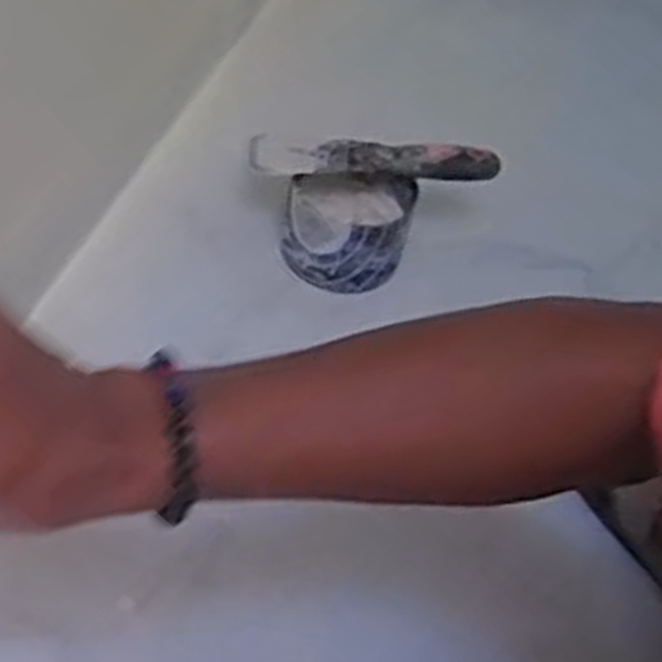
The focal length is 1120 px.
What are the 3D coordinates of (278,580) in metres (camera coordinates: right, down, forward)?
(-0.034, 0.159, 0.726)

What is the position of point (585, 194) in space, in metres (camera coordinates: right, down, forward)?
(0.251, -0.136, 1.128)

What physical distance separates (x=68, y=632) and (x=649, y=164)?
712mm

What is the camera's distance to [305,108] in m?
1.190

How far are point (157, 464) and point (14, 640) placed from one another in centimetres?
33.6

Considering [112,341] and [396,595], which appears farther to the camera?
[112,341]

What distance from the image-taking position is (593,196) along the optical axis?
3.693 feet

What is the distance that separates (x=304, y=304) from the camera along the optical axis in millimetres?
896

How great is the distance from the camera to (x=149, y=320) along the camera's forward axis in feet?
2.943

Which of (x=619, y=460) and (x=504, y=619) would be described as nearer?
(x=619, y=460)

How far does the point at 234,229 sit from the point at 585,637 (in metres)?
0.417

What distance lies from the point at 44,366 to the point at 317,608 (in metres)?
0.382

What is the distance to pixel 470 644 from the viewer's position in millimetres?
738

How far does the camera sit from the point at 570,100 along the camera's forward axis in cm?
109.7

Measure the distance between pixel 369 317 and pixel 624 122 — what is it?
14.47 inches

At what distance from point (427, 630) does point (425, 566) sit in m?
0.040

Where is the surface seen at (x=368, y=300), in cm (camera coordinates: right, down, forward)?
(2.9, -2.5, 89.5)

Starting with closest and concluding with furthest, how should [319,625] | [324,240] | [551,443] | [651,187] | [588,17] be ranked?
1. [551,443]
2. [319,625]
3. [324,240]
4. [651,187]
5. [588,17]

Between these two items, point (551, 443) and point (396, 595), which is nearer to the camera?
point (551, 443)

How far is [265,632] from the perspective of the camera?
713 millimetres

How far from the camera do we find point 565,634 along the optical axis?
2.467 ft

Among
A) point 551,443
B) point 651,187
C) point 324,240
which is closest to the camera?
point 551,443

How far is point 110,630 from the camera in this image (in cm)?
69.3
